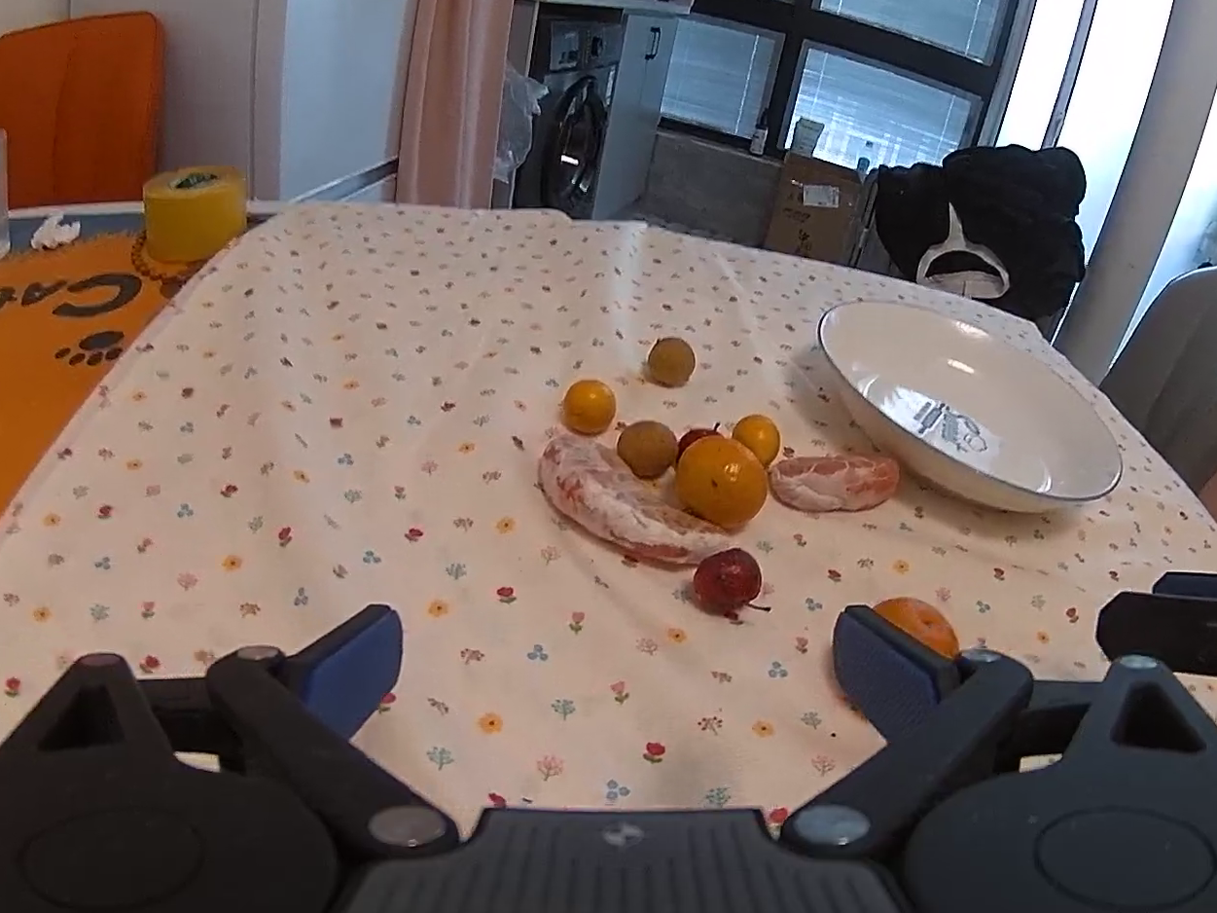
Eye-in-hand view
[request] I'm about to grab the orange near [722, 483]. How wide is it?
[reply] about 39 mm
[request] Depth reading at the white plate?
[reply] about 427 mm
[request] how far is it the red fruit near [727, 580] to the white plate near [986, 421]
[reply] about 267 mm
